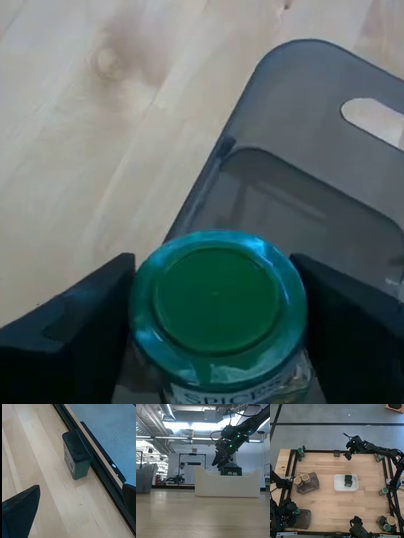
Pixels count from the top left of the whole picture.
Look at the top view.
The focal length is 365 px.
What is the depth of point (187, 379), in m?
0.074
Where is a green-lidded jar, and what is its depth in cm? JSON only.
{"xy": [216, 303], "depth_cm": 8.1}
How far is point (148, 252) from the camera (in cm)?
19.4
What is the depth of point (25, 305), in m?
0.184
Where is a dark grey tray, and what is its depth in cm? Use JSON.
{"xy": [367, 202], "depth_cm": 21.2}
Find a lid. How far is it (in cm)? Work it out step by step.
Pixel: (143, 325)
Edges: (130, 317), (306, 317)
Size in the image = 306 − 130 = 176 px
Physical size ≈ 4.0 cm
Depth = focal length × physical size / size in the image = 365 × 4.0 / 176 = 8.3 cm
